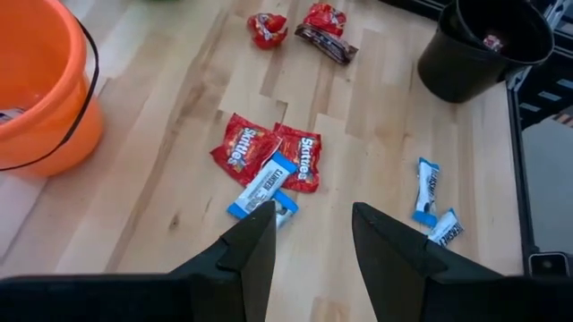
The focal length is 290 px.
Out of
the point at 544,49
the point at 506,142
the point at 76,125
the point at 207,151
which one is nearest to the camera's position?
the point at 76,125

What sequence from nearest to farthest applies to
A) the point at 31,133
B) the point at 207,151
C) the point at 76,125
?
the point at 31,133
the point at 76,125
the point at 207,151

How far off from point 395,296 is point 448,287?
0.076 ft

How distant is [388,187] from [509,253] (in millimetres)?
187

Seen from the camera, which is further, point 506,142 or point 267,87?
point 506,142

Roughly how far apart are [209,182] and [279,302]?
156mm

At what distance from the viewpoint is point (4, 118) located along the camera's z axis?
303mm

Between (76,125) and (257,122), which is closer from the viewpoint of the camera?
(76,125)

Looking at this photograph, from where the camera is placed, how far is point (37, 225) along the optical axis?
295 millimetres

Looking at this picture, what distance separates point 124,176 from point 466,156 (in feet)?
1.54

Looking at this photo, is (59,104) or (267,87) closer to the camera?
(59,104)

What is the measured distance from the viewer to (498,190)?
0.42 metres

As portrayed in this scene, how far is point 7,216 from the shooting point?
11.56 inches

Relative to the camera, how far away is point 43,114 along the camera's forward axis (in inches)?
8.24

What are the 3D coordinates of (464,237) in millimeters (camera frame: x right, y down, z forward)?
(233, 98, 382)

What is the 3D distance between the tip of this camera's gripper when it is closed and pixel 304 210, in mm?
249

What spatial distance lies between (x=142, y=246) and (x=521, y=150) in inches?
22.06

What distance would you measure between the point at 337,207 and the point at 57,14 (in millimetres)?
337

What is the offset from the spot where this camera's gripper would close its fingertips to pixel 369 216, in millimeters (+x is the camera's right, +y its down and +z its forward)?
(15, -2, -18)

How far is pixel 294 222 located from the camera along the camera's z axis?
34.7 cm

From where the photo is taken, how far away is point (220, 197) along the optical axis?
0.34m

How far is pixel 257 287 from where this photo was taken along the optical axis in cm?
7.2

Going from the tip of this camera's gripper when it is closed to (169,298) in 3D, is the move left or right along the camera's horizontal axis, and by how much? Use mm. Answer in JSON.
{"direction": "left", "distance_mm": 25}

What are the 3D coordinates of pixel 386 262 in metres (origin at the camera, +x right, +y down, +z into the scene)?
(0.026, 0.027, 0.078)

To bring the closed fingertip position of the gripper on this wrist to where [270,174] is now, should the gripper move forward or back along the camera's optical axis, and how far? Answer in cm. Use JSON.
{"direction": "forward", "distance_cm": 24.1}

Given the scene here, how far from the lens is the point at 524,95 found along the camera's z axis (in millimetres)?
632

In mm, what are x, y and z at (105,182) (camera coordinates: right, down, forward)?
(-207, 21, 324)
